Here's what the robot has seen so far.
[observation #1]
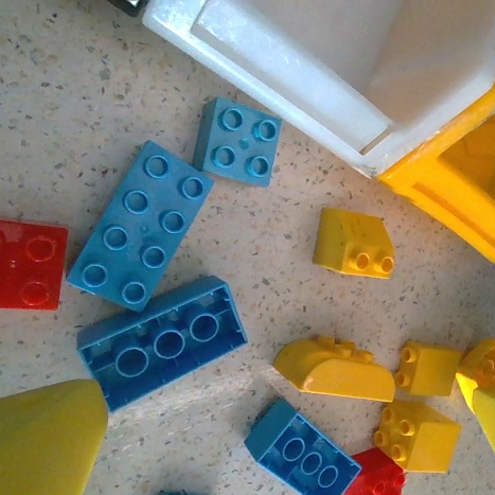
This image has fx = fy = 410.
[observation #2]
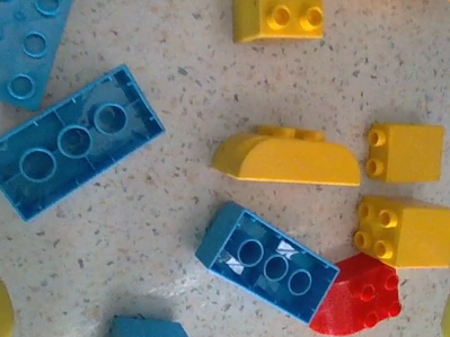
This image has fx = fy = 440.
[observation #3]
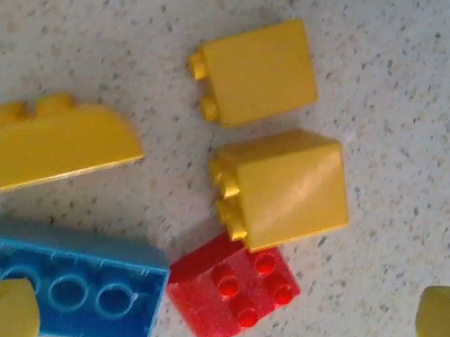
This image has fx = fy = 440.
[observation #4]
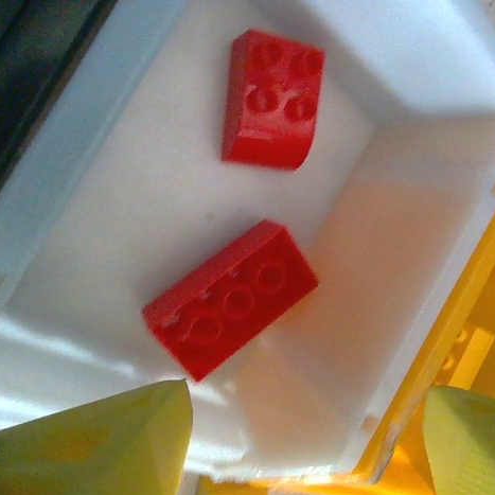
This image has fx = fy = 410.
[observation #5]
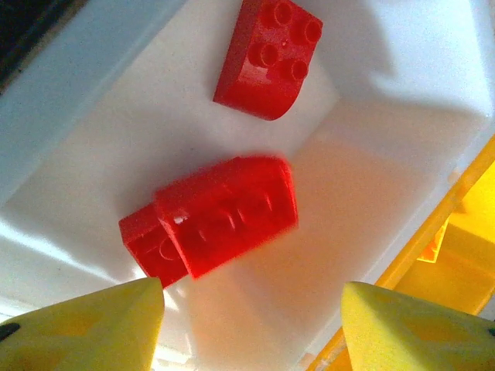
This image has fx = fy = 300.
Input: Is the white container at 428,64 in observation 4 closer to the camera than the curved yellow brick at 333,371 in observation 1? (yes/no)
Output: Yes
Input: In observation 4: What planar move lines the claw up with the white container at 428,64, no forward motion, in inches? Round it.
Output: Right by 2 in, up by 3 in
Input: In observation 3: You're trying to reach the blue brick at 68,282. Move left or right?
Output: Left
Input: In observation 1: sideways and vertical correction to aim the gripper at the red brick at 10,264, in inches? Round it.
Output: Left by 4 in, up by 0 in
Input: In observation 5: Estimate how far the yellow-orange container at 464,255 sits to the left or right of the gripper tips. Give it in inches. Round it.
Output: Right by 6 in
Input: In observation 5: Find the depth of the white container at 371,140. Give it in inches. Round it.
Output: 6 in
